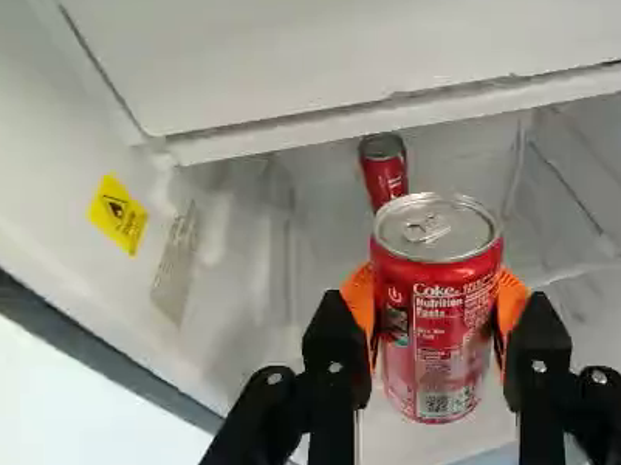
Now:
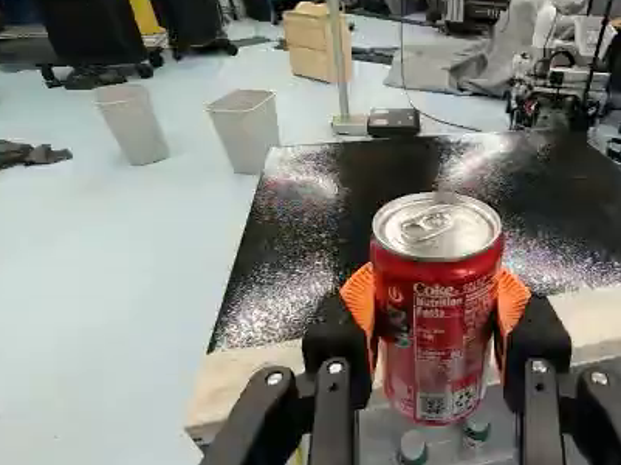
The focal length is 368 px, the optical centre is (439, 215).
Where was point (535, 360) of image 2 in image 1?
on the gripper
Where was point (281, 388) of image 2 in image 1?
on the gripper
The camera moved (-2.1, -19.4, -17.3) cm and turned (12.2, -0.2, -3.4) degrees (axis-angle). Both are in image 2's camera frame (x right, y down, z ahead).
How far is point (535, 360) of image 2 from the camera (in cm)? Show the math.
In image 1: it moves with the camera, so can't triangulate
Depth by eye ≈ 13.0 cm
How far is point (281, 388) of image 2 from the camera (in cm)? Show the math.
In image 1: it moves with the camera, so can't triangulate
Depth by eye ≈ 11.8 cm
